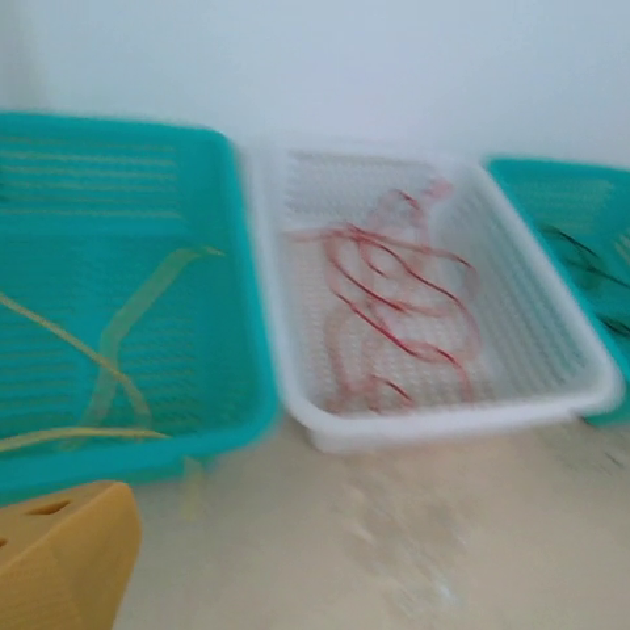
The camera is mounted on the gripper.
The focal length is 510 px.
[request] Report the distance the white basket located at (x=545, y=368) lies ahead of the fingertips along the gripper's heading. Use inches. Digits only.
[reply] 12.5
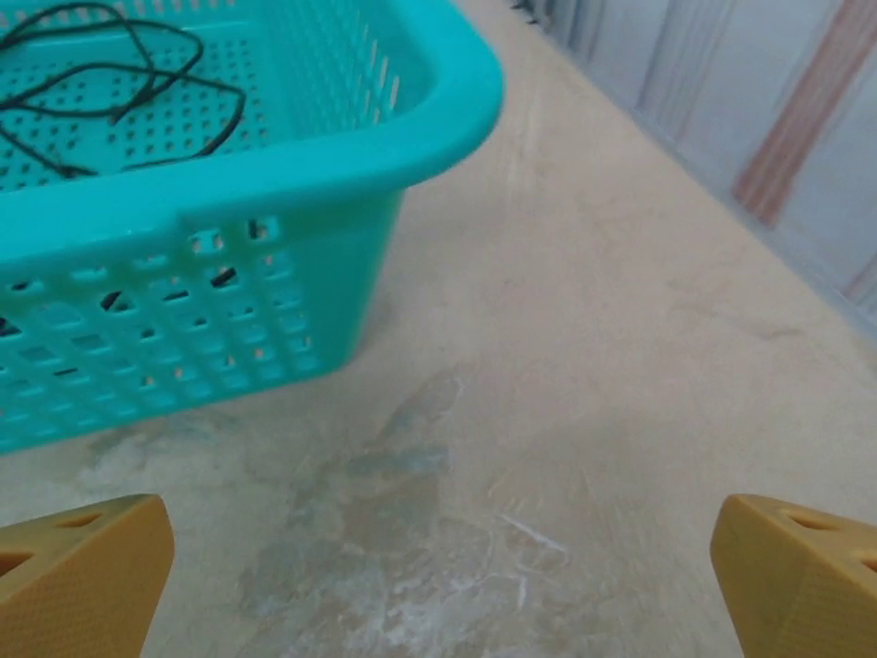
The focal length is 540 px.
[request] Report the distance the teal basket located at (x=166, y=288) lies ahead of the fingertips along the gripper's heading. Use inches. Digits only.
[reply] 1.4
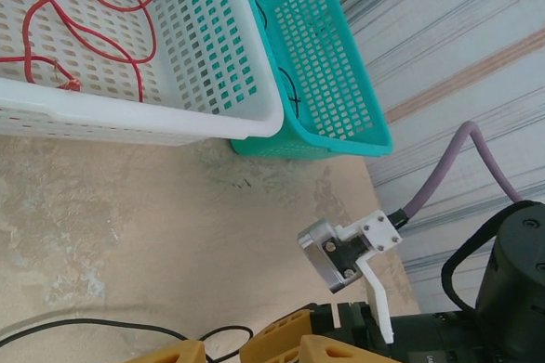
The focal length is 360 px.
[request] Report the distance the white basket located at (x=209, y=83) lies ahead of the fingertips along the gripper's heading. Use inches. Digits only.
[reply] 11.8
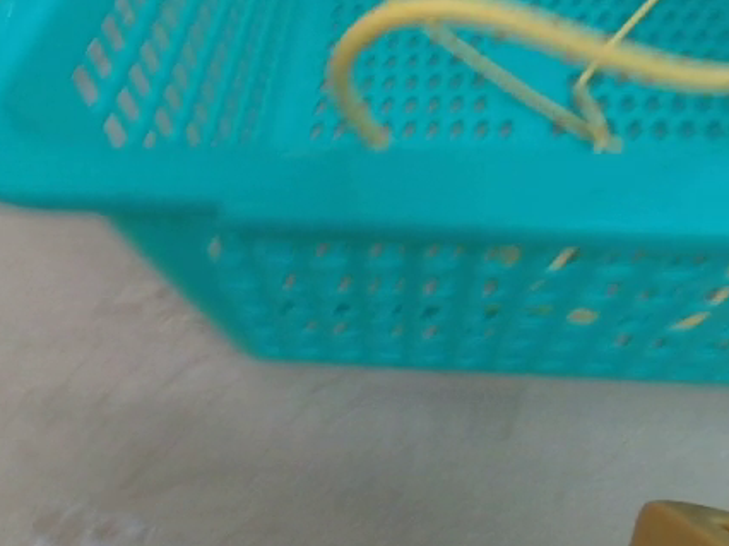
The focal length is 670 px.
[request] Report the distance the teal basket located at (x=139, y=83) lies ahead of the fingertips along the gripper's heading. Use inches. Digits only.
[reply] 4.5
